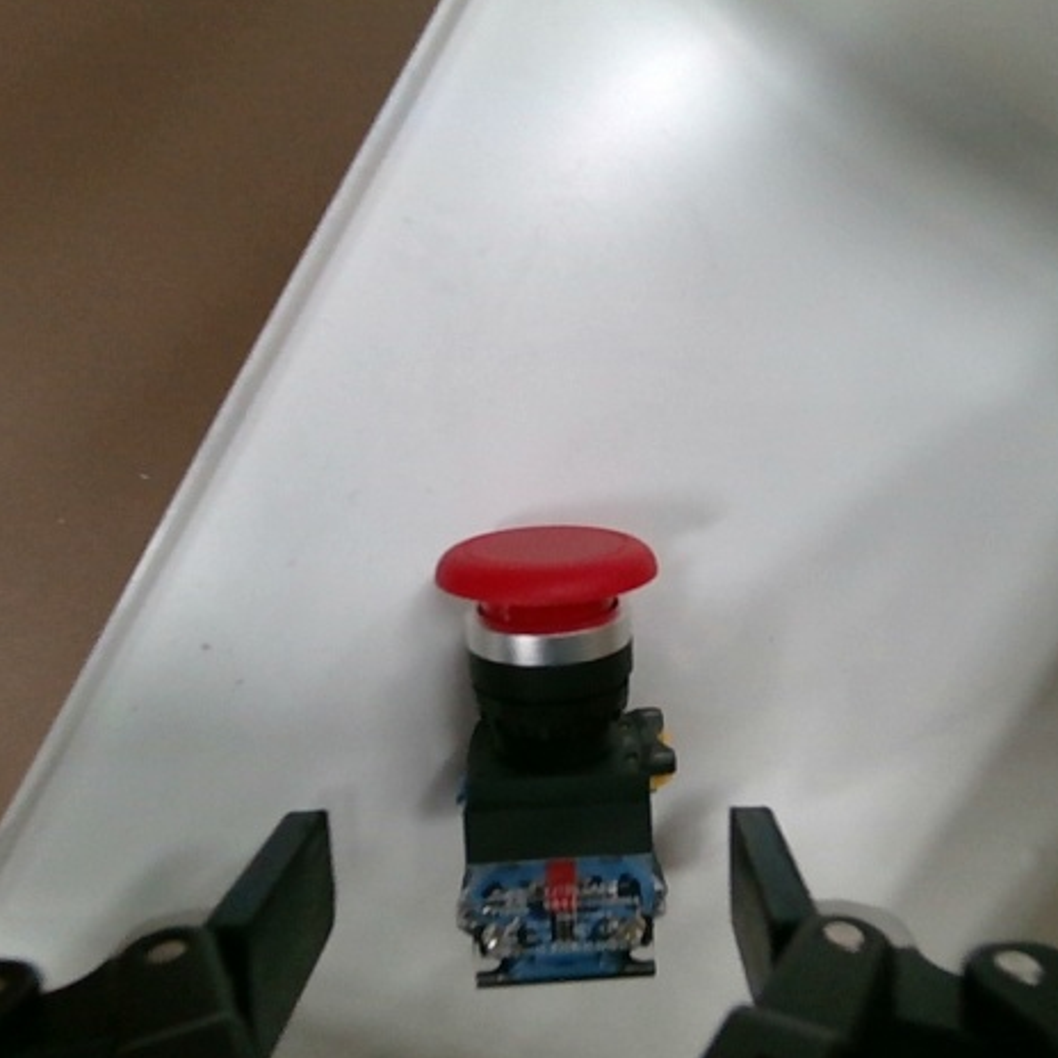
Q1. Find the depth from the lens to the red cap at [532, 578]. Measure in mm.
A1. 148 mm

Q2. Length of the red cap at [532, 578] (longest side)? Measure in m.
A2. 0.038 m

